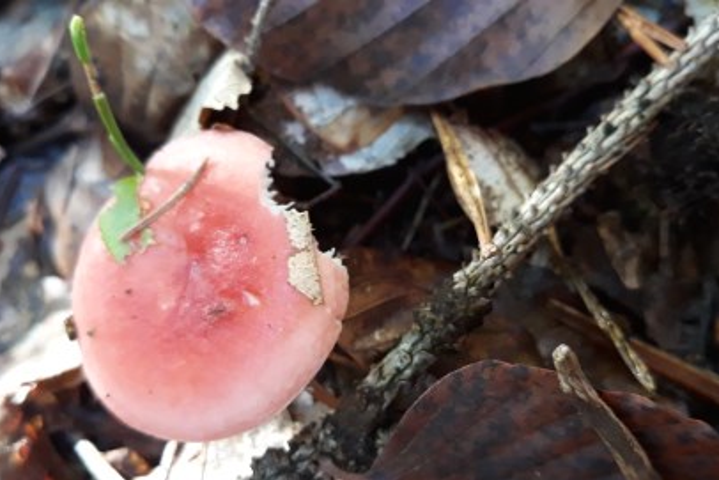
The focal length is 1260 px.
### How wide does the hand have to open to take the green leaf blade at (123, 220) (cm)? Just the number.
0.8

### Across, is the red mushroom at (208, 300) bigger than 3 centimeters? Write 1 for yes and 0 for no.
1

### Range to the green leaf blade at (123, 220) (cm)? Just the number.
19.0

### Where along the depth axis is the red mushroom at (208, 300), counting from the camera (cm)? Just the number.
18.8

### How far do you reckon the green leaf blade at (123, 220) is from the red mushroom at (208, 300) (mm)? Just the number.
18

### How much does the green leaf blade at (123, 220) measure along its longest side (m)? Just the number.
0.013

